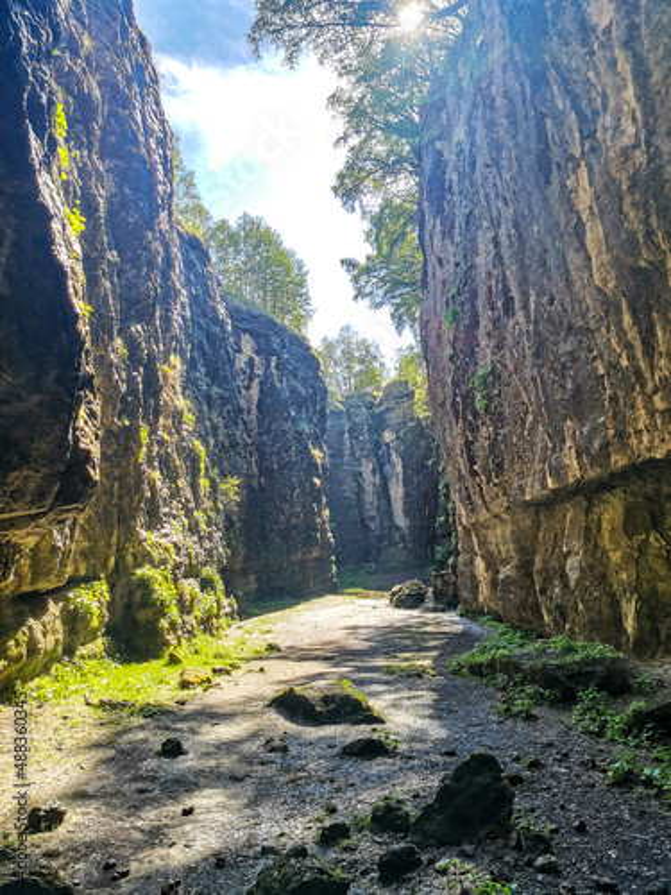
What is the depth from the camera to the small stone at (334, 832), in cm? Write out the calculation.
Edges: (318, 840), (349, 827)
True size across the line of sight: about 25.3 cm
Apparent size = sqrt((349 - 318)^2 + (840 - 827)^2) = 34 px
Focal length: about 540 px
Distance from the camera = focal length * true size / apparent size = 540 * 25.3 / 34 = 401.8 cm
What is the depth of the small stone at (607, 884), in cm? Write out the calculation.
Edges: (593, 881), (619, 890)
True size across the line of sight: about 15.5 cm
Apparent size = sqrt((619 - 593)^2 + (890 - 881)^2) = 28 px
Distance from the camera = focal length * true size / apparent size = 540 * 15.5 / 28 = 298.9 cm
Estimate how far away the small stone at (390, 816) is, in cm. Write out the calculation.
Edges: (369, 816), (411, 816)
True size across the line of sight: about 31.2 cm
Apparent size = 411 - 369 = 42 px
Distance from the camera = focal length * true size / apparent size = 540 * 31.2 / 42 = 401.1 cm
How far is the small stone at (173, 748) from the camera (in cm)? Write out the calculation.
Edges: (158, 753), (185, 753)
True size across the line of sight: about 31.6 cm
Apparent size = 185 - 158 = 27 px
Distance from the camera = focal length * true size / apparent size = 540 * 31.6 / 27 = 632.0 cm
